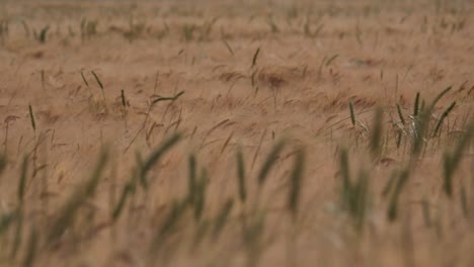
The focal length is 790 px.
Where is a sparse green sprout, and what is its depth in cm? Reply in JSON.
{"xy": [77, 201], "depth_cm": 96.0}
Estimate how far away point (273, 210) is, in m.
1.014
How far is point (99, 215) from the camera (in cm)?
103.5
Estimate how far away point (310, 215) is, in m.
0.997
